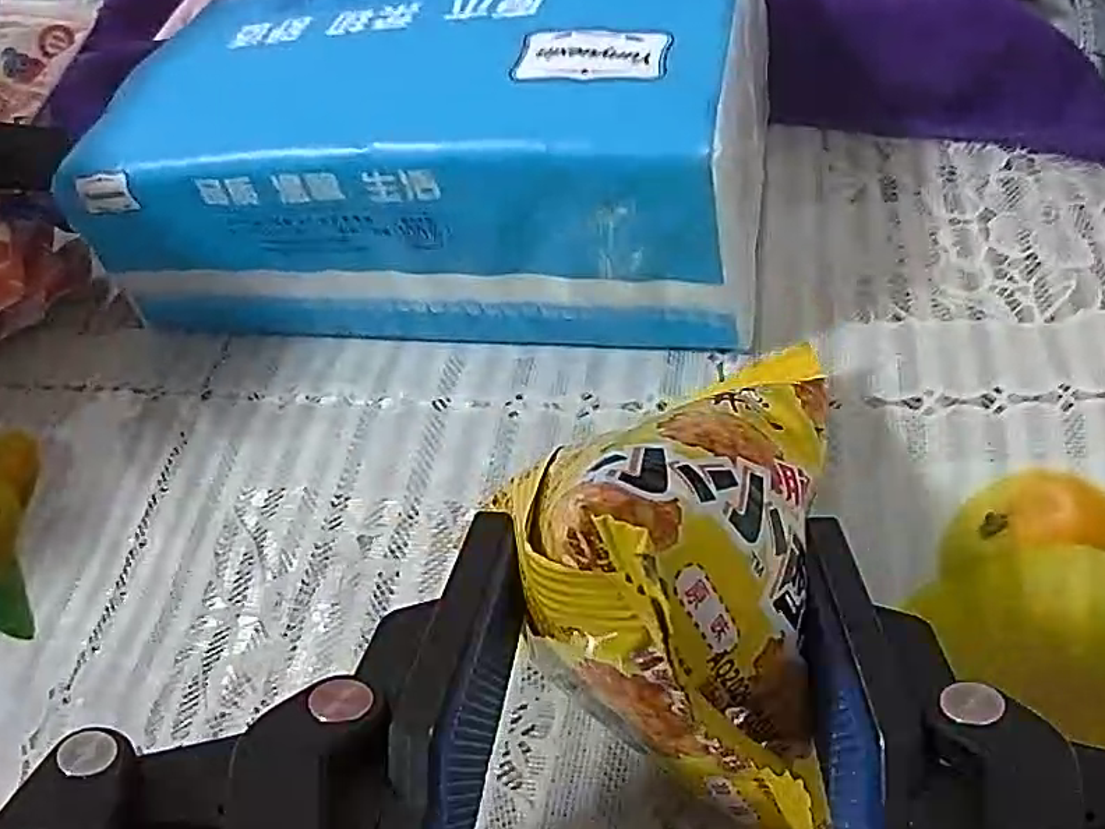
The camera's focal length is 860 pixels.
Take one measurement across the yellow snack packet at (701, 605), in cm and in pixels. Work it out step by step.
Real size ≈ 3.3 cm
Edge pixels: (527, 605), (803, 605)
Apparent size = 803 - 527 = 276 px
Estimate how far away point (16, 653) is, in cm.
13.7
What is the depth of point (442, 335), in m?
0.184
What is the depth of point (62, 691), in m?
0.132
